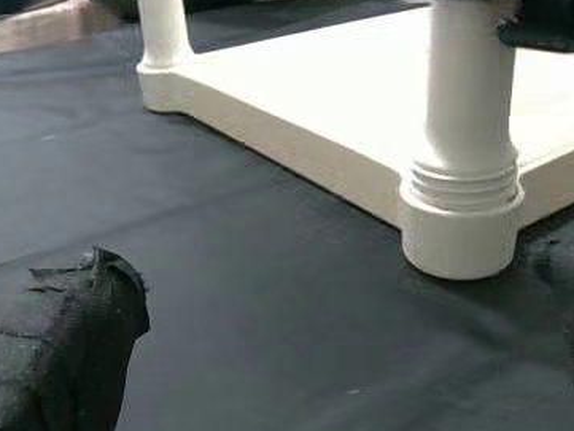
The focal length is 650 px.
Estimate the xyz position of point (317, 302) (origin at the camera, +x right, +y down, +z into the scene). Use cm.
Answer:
(1.3, 4.0, 29.2)

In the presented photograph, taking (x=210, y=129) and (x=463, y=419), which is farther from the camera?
(x=210, y=129)

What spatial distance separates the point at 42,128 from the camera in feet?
1.739

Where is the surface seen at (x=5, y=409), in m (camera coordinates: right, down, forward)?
(-0.028, 0.019, 0.064)

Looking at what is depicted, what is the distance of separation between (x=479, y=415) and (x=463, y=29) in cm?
14.5

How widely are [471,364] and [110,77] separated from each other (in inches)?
20.74

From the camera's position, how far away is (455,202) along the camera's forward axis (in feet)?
0.902

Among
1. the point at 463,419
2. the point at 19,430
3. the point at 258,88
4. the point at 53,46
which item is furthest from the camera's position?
the point at 53,46

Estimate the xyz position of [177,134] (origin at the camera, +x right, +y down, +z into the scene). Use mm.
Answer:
(-87, -64, 502)

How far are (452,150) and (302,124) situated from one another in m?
0.143

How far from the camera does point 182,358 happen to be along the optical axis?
0.264m

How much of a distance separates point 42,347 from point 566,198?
1.053 ft

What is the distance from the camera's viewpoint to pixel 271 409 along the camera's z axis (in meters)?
0.235

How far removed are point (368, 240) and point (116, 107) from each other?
0.321 meters

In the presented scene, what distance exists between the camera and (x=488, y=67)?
0.824 ft

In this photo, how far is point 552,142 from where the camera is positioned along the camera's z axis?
1.121 ft

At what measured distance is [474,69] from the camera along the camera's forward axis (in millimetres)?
252

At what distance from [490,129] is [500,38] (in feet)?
0.133

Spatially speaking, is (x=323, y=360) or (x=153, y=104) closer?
(x=323, y=360)

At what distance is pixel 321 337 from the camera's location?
10.57 inches

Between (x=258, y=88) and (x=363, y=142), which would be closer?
(x=363, y=142)

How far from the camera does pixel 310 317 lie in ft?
0.927

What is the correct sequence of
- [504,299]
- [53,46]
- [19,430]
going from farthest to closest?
[53,46] > [504,299] > [19,430]
